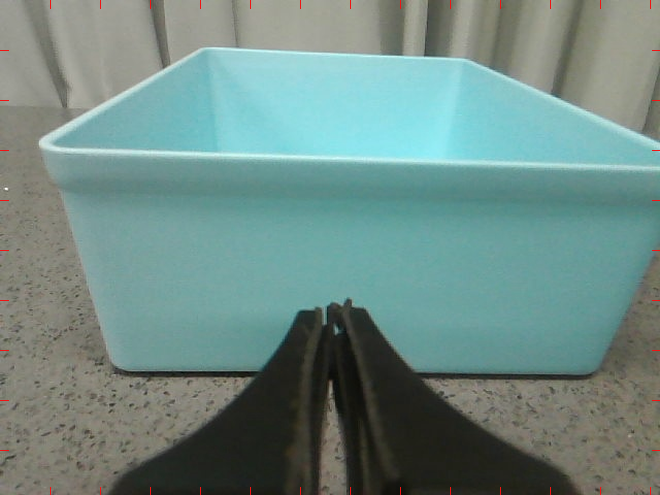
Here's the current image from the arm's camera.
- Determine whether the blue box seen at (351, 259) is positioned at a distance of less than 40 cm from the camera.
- yes
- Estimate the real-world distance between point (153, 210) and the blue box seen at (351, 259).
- The vector from point (153, 210) to the blue box seen at (351, 259) has a length of 7.4 cm.
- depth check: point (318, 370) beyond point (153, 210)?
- no
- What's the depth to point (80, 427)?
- Point (80, 427) sits 19.3 cm from the camera.
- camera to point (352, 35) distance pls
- Point (352, 35) has a depth from the camera of 62.9 cm.
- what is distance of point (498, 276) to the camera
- In this image, the depth of point (498, 276) is roughly 19.9 cm.
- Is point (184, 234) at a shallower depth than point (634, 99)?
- yes
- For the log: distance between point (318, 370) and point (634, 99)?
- The Euclidean distance from point (318, 370) to point (634, 99) measures 72.4 cm.
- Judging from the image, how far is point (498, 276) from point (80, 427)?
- The direct distance between point (498, 276) and point (80, 427) works out to 17.0 cm.
